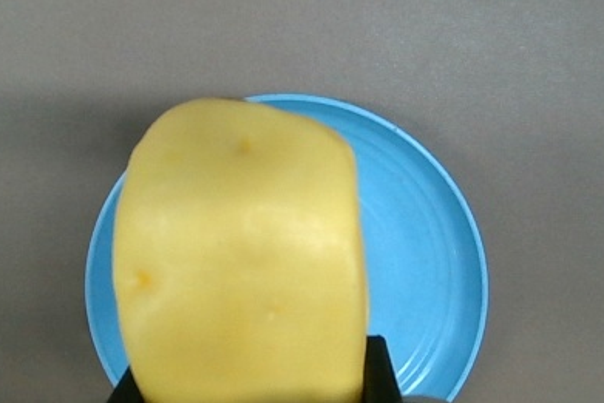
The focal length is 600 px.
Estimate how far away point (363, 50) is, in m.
0.298
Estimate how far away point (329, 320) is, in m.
0.123
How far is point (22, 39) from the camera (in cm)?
30.2
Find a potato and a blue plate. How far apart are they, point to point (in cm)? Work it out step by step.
Potato: pixel (243, 294), depth ≈ 11.9 cm
Blue plate: pixel (425, 255), depth ≈ 29.6 cm
Difference across the image ≈ 7.6 cm
Depth difference = 29.6 − 11.9 = 17.7 cm
Straight-line distance = √(difference across the image² + depth difference²) = √(7.6² + 17.7²) = 19.3 cm
